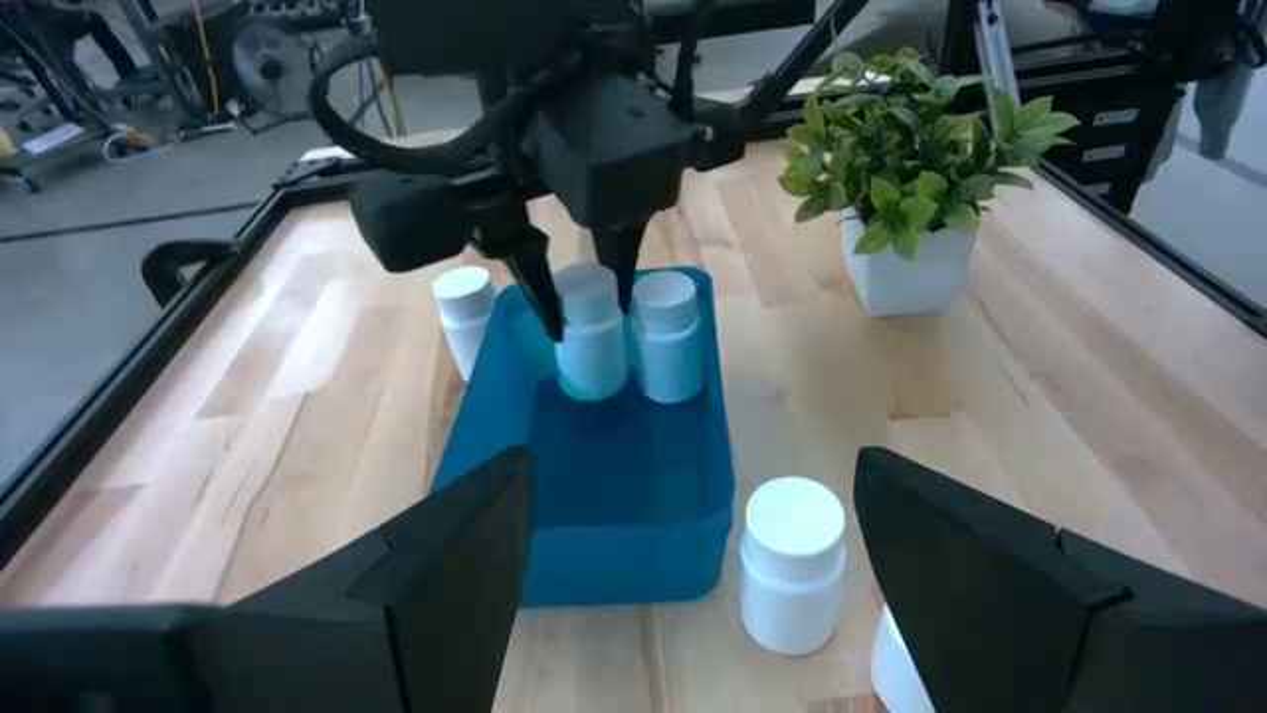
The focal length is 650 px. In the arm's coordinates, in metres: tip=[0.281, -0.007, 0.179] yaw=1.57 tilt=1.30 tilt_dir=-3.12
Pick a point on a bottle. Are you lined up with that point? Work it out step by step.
Bottle: pixel (666, 309)
Going straight down, the gripper lands: below the picture
Gap right in the picture ~ -0.007 m
Gap up in the picture ~ 0.222 m
Picture right, in the arm's axes = (cos(yaw), sin(yaw)) = (cos(1.57), sin(1.57)) = (0.001, 1.000)
Picture up, in the arm's axes = (-sin(yaw), cos(yaw)) = (-1.000, 0.001)
Move = gap right * picture right + gap up * picture up = -0.007 * (0.001, 1.000) + 0.222 * (-1.000, 0.001) = (-0.222, -0.007) m
Goal = tip + move = (0.281, -0.007) + (-0.222, -0.007) = (0.059, -0.014) m
Length of the move = sqrt((-0.222)**2 + (-0.007)**2) = 0.222 m
Lined up (within 0.02 m)? 0.222 >= 0.02, so no
